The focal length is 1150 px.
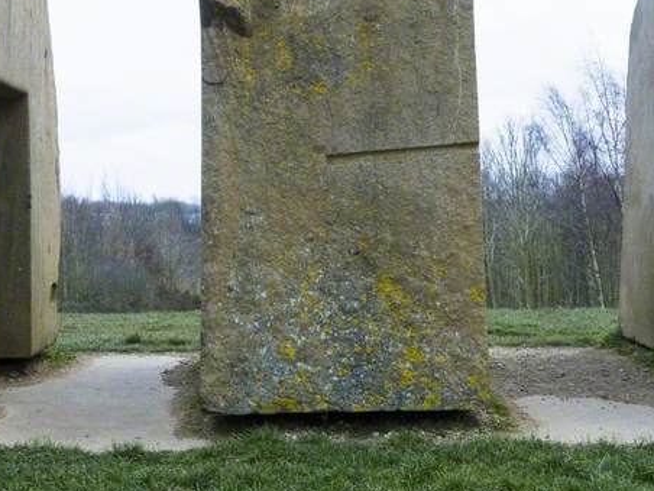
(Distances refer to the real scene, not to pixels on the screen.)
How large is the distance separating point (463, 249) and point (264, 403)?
1099 millimetres

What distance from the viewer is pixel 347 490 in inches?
161

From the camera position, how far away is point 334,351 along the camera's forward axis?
5.02 meters

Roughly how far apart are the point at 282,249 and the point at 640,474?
1.74 metres

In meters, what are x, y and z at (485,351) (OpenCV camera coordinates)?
(0.70, 0.47, 5.10)

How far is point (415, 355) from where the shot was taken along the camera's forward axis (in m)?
5.06

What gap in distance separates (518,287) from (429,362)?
14192 millimetres

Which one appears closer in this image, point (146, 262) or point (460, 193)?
point (460, 193)

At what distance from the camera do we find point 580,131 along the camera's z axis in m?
23.1

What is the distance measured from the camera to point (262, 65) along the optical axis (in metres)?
5.05

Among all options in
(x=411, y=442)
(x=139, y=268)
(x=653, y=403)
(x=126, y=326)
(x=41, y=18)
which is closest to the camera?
(x=411, y=442)

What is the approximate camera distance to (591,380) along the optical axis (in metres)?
6.48

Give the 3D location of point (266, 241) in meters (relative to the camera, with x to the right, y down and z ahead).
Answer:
(-0.26, -0.02, 5.02)

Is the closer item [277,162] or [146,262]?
[277,162]

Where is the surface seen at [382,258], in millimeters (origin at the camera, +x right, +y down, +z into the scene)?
(244, 56, 5045)

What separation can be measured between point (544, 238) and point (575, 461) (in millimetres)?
16042

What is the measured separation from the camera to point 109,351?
790 centimetres

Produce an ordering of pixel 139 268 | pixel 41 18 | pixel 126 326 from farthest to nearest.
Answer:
pixel 139 268 → pixel 126 326 → pixel 41 18

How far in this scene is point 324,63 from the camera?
505cm

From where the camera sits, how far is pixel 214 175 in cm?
502

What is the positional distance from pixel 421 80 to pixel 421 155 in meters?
0.33

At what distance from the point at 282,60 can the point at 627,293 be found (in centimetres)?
373

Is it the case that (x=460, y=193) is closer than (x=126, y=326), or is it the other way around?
(x=460, y=193)
